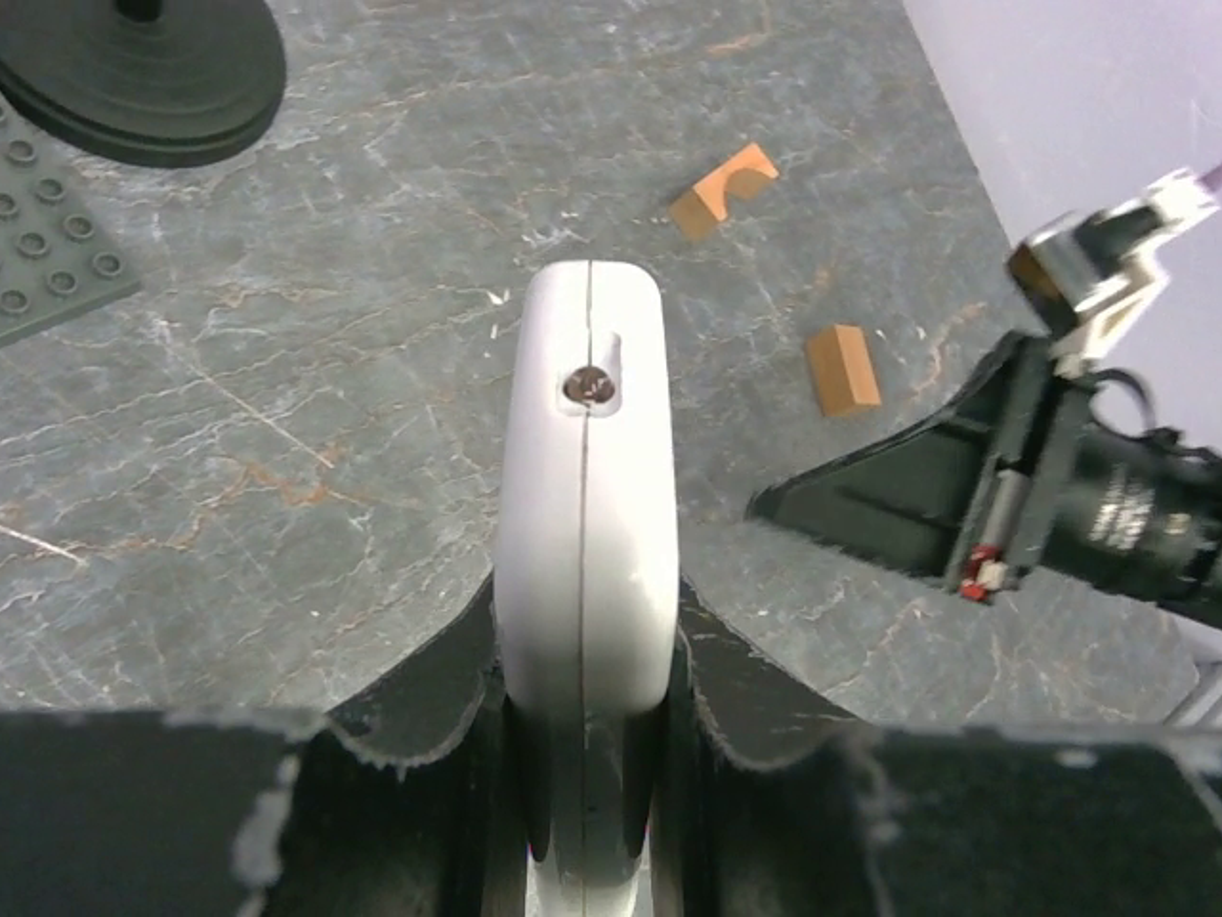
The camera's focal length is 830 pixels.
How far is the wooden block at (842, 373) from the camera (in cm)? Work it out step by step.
True size ≈ 5.2 cm
Edges: (830, 328), (853, 411)
Size in the image = sqrt((853 - 830)^2 + (411 - 328)^2) = 86 px
Distance = focal length * true size / size in the image = 830 * 5.2 / 86 = 50.2 cm
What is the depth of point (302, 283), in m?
0.34
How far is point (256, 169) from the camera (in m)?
0.34
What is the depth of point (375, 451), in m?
0.33
